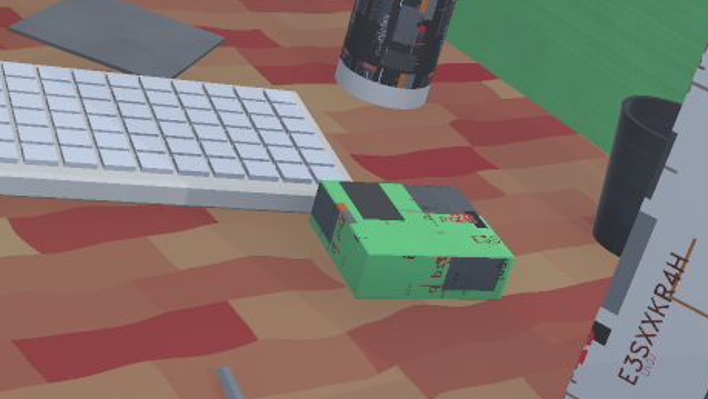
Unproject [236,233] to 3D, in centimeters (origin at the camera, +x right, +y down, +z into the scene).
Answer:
(-5.9, 1.7, 63.9)

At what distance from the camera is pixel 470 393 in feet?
1.854

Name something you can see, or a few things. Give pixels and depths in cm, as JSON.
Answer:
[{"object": "keyboard", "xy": [20, 130], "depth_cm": 64.1}, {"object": "tile", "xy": [119, 34], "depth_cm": 82.0}]

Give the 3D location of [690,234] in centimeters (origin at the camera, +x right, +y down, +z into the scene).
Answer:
(12.4, 1.3, 45.7)

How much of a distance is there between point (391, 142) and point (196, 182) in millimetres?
178

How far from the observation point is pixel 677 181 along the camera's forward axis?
45.5 cm

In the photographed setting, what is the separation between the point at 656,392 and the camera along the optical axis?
48.2cm

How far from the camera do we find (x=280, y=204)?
2.184ft

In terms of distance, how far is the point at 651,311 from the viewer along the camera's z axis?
0.474 metres

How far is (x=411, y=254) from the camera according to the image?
610 mm

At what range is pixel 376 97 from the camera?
2.732 feet

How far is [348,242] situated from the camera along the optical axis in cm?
62.1
